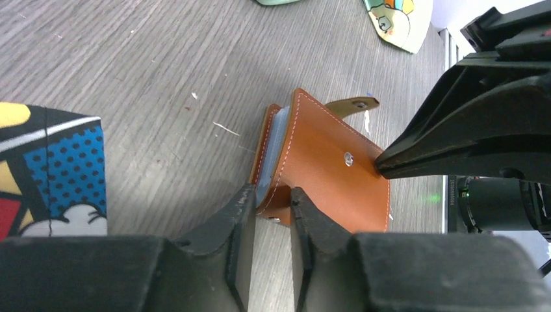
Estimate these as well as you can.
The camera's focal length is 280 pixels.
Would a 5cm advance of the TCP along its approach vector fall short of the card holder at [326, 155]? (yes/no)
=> No
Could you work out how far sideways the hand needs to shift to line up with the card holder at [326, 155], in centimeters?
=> Right: 3.3cm
